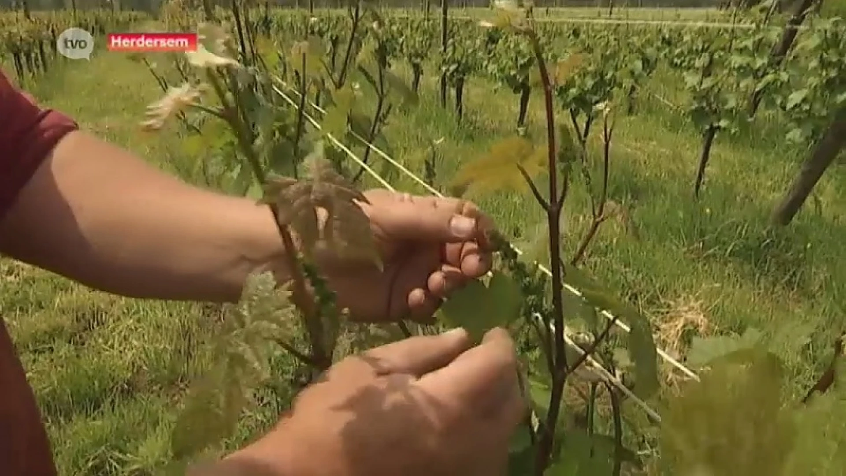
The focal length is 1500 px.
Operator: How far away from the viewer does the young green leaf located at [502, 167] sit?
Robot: 109 centimeters from the camera.
